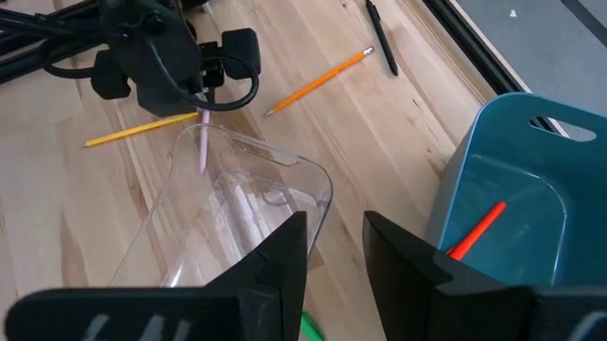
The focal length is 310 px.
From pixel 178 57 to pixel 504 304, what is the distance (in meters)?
0.278

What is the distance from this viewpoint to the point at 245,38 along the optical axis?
0.345m

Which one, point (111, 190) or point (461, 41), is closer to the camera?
point (111, 190)

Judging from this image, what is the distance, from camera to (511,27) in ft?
5.184

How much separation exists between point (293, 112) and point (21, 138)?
0.393 metres

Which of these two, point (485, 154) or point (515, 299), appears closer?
point (515, 299)

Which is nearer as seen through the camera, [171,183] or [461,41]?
[171,183]

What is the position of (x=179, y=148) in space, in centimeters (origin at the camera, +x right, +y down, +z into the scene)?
(-17.9, -3.2, 42.4)

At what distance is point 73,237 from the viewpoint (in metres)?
0.390

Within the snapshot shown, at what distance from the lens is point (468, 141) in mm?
288

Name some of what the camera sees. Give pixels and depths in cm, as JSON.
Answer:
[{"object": "teal bin", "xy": [513, 189], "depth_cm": 39.0}, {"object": "red-orange pen", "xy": [478, 230], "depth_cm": 37.4}, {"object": "black pen", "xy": [381, 38], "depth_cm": 46.5}, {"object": "orange pencil", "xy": [318, 84], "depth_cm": 44.7}]

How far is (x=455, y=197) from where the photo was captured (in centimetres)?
39.1

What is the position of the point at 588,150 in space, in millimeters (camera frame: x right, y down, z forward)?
(296, -22, 324)

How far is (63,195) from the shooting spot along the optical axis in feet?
1.339

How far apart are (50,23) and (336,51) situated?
40.9 cm

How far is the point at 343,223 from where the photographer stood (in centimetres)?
38.6

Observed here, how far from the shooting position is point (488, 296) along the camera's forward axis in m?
0.043

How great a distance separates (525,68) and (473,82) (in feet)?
4.600
